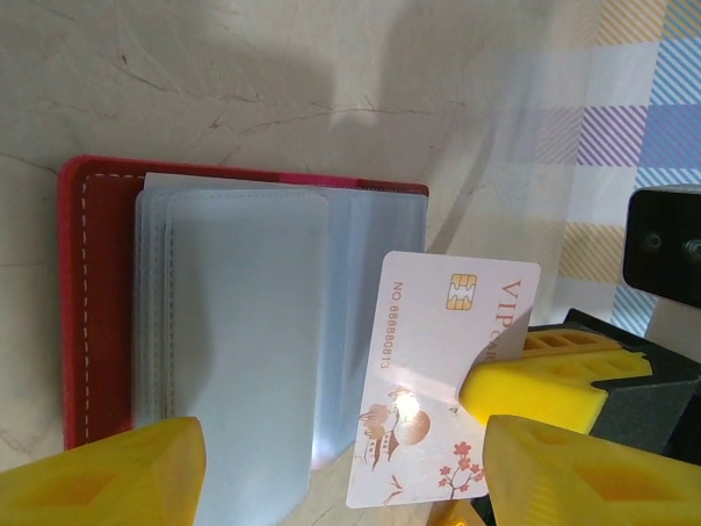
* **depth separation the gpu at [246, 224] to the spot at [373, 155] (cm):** Not in the image
* **spatial distance the spot at [652, 231] to the open card holder at [96, 302] (cm):** 19.2
* **white card pixel:** [440, 360]
